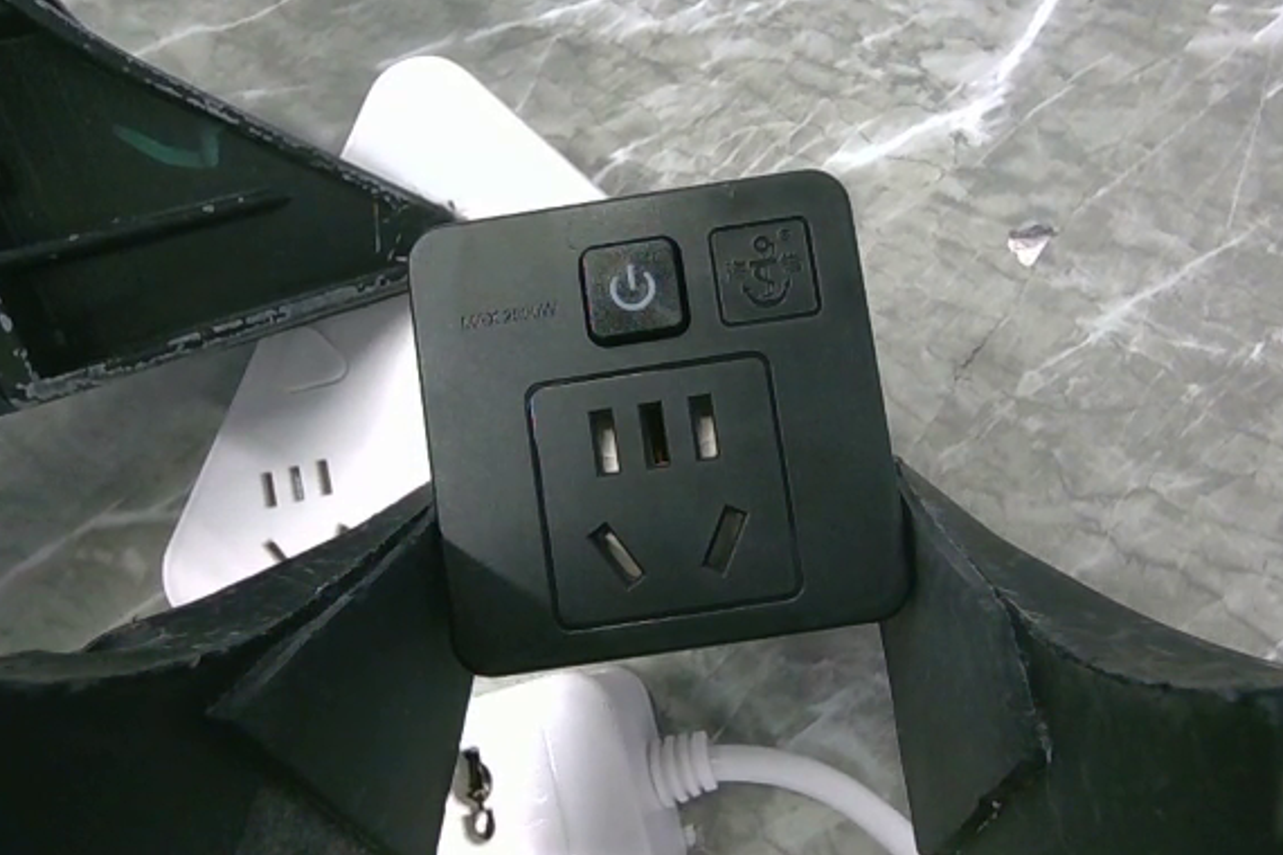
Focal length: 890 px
The small white adapter at (552, 781) is at a depth of 0.168 metres.
To grasp the black plug adapter at (662, 473), the gripper must open about 0.058 metres.
In the depth comparison of the black plug adapter at (662, 473) and the white power strip at (318, 446), the closer one is the black plug adapter.
